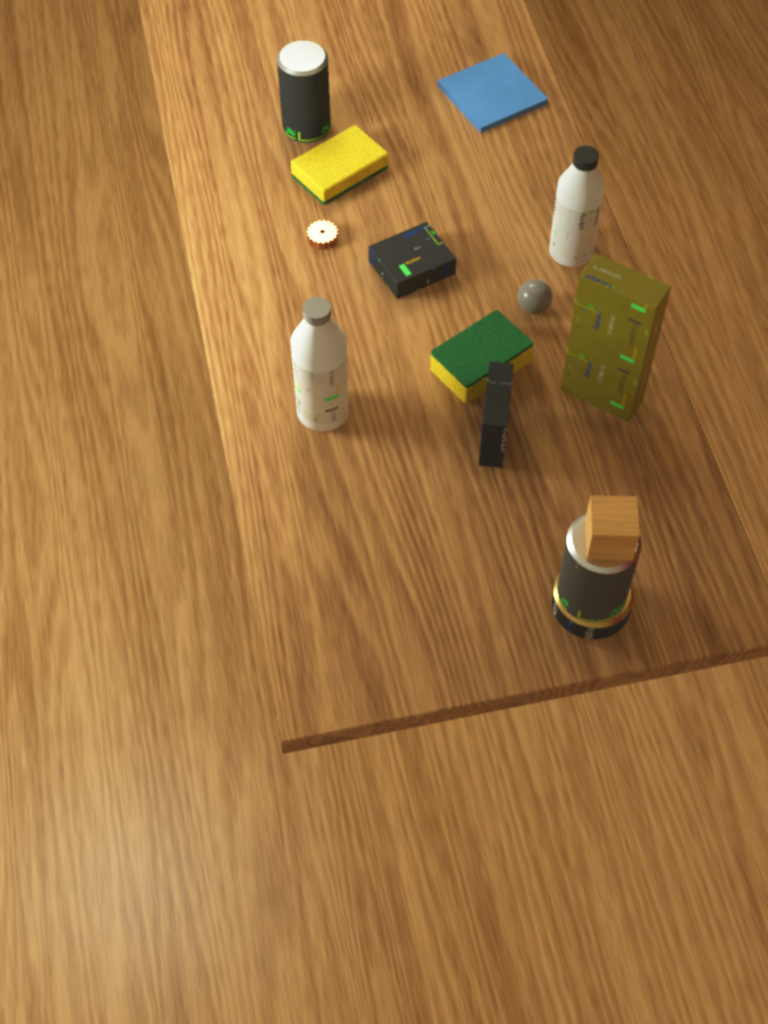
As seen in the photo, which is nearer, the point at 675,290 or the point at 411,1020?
the point at 411,1020

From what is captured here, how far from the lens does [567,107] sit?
197.1 cm

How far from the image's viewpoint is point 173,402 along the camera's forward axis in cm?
279.5

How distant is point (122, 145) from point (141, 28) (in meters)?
0.392

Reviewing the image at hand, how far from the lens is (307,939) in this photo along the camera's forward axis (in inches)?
87.89

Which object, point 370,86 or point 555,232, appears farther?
point 370,86

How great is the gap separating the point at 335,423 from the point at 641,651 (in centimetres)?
44.0

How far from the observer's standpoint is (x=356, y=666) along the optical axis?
151.2cm

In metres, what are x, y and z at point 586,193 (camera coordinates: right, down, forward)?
(0.241, -0.380, 1.713)

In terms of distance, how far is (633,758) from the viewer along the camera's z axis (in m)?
2.394

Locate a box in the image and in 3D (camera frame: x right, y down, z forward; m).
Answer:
(412, 260), at (0.035, -0.312, 1.781)

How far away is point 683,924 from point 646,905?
0.062m

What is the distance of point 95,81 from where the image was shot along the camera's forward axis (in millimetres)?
3291

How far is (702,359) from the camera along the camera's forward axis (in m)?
2.850

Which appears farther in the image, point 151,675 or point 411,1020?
point 151,675

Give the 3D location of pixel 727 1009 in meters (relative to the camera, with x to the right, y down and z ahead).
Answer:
(0.520, 0.753, 2.174)

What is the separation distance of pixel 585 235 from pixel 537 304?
0.112 m

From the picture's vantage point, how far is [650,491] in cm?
163.1
